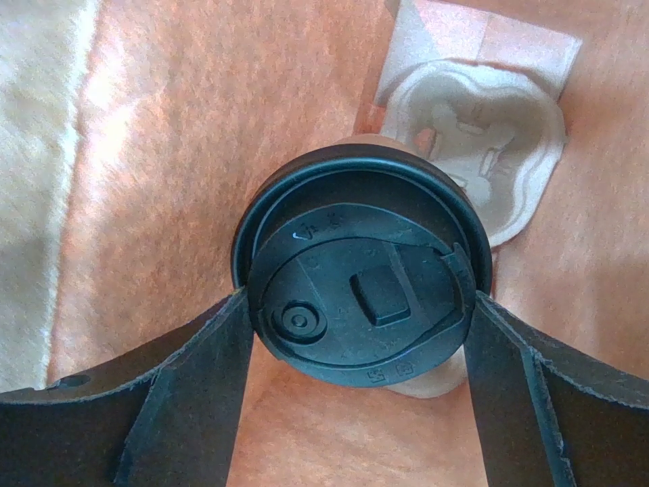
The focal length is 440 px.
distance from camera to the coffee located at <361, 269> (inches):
5
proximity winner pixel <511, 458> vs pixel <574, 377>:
pixel <574, 377>
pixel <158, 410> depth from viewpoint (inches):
3
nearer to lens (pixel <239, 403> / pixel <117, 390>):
pixel <117, 390>
